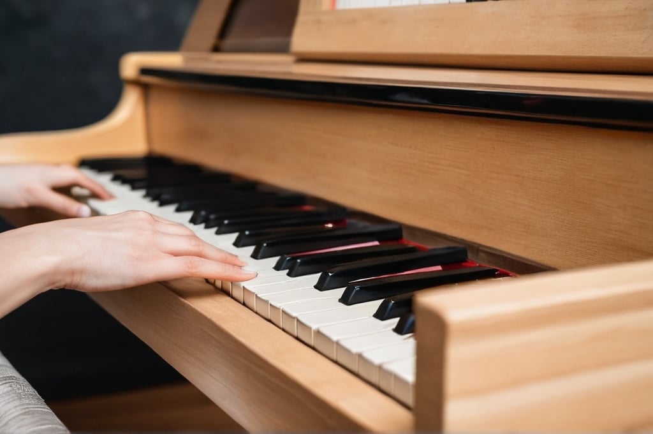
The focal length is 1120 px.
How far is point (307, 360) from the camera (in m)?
0.822
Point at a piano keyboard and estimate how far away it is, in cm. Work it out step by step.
Position in the image: (300, 262)
Opposite edges: (84, 161), (414, 321)
Span in pixels = √((414 - 84)² + (321 - 161)²) = 367 px
Physical span ≈ 32.0 cm
Distance = focal length × physical span / span in pixels = 1120 × 32.0 / 367 = 97.7 cm
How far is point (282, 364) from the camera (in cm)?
81.7
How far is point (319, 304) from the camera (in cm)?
88.5
